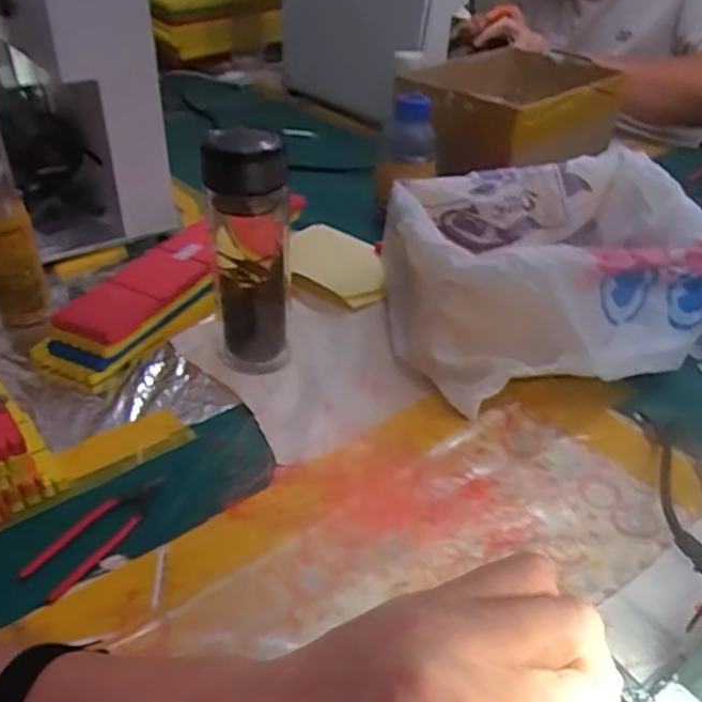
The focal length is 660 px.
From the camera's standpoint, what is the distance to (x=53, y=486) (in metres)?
0.501

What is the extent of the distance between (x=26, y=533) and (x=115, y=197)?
25.48 inches

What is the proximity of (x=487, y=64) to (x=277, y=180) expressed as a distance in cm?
76.6

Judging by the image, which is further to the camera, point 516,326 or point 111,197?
point 111,197

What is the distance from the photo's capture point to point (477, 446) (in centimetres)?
54.8

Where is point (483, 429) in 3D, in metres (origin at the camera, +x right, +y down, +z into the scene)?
(0.112, 0.067, 0.564)

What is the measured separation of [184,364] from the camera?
2.139 ft

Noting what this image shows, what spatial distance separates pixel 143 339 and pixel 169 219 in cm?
42.0

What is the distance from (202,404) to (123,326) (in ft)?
0.379

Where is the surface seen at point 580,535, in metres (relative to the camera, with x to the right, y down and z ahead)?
(0.163, 0.132, 0.468)

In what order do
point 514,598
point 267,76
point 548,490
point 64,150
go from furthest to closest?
point 267,76 > point 64,150 > point 548,490 > point 514,598

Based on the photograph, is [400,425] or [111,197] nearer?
[400,425]

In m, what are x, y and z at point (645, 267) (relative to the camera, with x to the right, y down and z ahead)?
(0.241, -0.067, 0.562)

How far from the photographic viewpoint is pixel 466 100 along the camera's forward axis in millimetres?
908

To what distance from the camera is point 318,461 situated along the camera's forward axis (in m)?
0.524

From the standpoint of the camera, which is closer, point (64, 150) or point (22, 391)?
point (22, 391)

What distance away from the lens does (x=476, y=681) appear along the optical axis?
8.01 inches

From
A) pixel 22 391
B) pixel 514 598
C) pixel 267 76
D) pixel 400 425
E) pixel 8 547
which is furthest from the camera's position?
pixel 267 76

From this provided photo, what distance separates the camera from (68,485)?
0.511 metres

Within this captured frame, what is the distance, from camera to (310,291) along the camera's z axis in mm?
760

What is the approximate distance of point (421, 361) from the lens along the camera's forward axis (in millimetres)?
587

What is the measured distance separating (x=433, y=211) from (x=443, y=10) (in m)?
0.668

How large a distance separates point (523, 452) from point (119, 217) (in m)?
0.737
